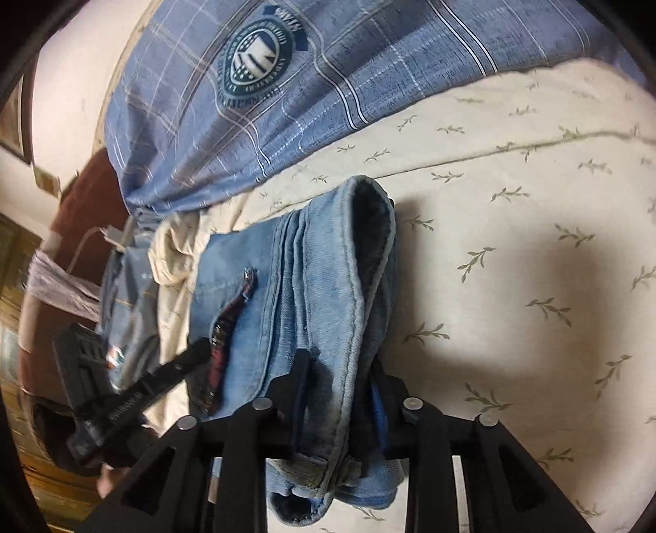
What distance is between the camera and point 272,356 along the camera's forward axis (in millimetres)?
134

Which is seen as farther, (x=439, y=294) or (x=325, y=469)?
(x=439, y=294)

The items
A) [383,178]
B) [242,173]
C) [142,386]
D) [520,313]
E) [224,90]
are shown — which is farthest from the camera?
[242,173]

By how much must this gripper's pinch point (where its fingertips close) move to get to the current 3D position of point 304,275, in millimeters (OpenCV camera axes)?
(-15, -42, 0)

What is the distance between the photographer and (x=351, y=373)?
93 millimetres

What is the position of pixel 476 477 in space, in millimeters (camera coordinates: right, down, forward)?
(42, 56, 48)

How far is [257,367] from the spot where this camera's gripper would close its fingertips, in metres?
0.048

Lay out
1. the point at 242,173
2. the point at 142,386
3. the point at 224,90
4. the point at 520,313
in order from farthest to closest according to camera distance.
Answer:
the point at 242,173, the point at 224,90, the point at 142,386, the point at 520,313

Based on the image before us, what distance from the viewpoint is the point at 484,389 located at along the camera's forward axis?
0.329 ft

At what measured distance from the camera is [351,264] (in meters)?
0.105

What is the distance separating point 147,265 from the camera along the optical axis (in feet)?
1.524

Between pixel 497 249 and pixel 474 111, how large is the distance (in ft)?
0.425

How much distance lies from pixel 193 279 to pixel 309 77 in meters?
0.368

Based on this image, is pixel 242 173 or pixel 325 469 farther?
pixel 242 173

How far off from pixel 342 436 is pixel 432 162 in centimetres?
18.8

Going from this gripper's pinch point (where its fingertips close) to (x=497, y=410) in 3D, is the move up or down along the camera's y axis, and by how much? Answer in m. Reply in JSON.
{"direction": "down", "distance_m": 0.024}

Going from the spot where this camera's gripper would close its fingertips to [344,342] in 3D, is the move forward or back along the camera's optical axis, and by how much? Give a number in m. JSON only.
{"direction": "back", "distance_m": 0.030}

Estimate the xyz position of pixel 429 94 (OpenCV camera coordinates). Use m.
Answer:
(0.095, -0.185, 0.177)

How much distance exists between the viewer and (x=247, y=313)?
0.158 metres

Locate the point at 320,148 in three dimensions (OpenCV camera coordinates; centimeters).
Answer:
(-1.4, -16.3, 26.5)

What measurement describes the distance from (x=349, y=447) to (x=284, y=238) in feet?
0.394

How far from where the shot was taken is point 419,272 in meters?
0.147

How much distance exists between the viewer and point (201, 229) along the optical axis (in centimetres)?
41.9

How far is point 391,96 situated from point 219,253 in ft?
0.741

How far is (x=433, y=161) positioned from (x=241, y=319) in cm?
18.2

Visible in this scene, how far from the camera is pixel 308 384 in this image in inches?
4.16

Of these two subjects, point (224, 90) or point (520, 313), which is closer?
point (520, 313)
